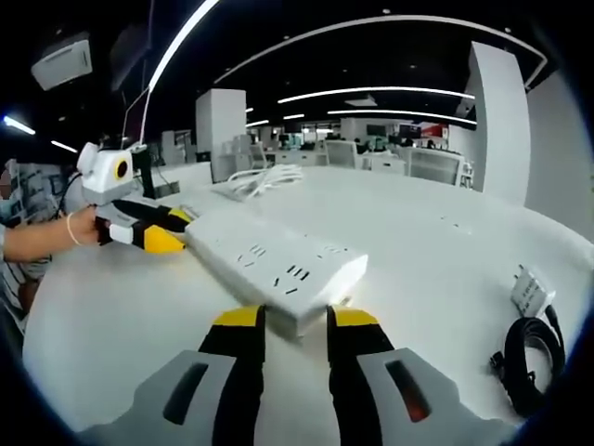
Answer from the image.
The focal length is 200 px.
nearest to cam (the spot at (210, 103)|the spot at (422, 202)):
The spot at (422, 202)
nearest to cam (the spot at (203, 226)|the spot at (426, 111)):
The spot at (203, 226)
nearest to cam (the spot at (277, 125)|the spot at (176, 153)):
The spot at (176, 153)
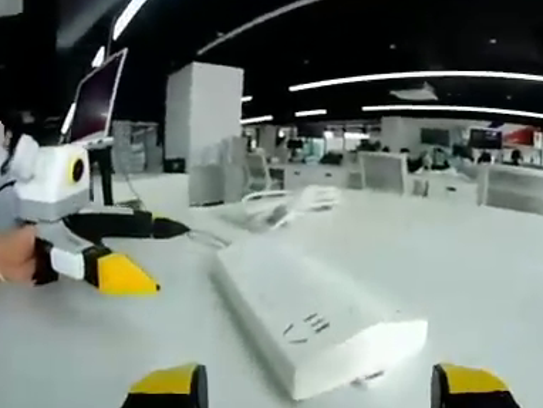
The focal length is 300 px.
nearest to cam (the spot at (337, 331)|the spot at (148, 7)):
The spot at (337, 331)
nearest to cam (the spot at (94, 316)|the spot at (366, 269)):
The spot at (94, 316)
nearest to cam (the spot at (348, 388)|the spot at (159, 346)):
The spot at (348, 388)
